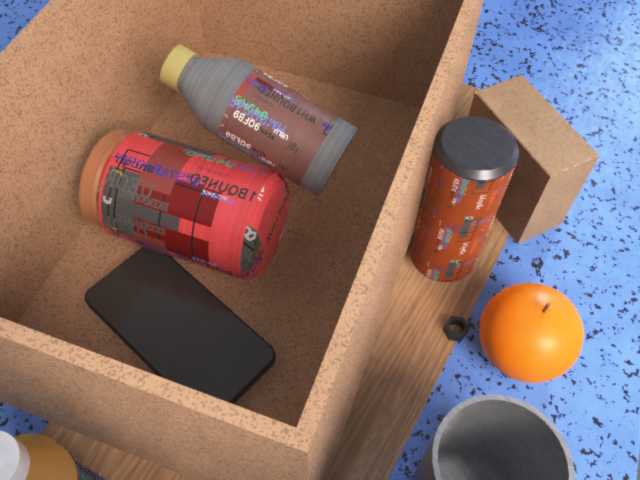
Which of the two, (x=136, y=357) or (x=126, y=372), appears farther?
(x=136, y=357)

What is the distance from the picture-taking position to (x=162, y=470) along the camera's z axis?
0.422m

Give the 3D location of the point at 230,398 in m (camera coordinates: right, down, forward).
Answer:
(-0.061, 0.108, 0.438)

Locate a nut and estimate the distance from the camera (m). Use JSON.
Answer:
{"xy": [458, 322], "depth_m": 0.477}

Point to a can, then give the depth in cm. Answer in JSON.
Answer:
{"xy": [461, 196], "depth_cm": 40.7}

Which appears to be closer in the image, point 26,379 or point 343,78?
point 26,379

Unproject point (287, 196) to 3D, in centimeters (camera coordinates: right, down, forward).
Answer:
(-2.5, -3.3, 48.8)

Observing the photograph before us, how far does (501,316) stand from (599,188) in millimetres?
200

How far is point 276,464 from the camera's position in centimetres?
29.9

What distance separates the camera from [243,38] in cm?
60.8

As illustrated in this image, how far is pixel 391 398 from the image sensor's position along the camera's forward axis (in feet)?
1.476

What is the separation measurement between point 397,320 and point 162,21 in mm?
317

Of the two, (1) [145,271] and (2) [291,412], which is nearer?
(2) [291,412]

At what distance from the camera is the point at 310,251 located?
20.17 inches

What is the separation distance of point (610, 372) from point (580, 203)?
0.151m

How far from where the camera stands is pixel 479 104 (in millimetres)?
493

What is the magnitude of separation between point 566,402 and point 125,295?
0.327m

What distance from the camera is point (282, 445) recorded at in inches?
10.51

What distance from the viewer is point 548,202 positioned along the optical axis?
1.580 feet
